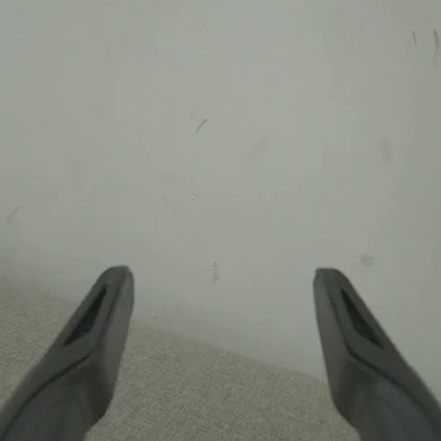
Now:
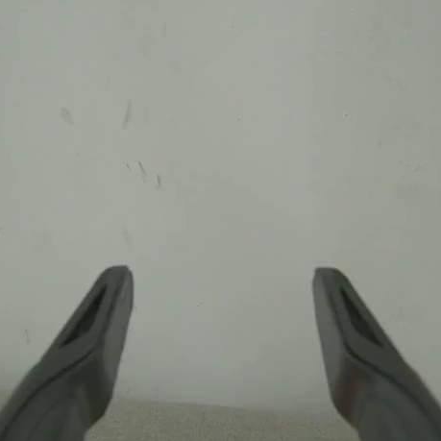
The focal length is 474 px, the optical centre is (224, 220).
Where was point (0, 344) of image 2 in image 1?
[183, 279]
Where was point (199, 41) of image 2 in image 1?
out of view
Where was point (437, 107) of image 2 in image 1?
out of view
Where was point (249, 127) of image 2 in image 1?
out of view
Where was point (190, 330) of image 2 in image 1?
out of view
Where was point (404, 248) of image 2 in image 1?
out of view
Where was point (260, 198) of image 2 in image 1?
out of view
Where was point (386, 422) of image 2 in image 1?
on the gripper
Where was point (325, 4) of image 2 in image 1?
out of view
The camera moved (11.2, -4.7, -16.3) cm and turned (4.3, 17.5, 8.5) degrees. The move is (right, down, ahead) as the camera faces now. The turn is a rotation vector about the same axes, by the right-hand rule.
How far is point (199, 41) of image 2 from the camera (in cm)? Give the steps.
Same point in image 1: out of view, so can't triangulate
Estimated depth ≈ 45.2 cm
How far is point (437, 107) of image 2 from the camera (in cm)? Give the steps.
Same point in image 1: out of view, so can't triangulate
Estimated depth ≈ 45.9 cm
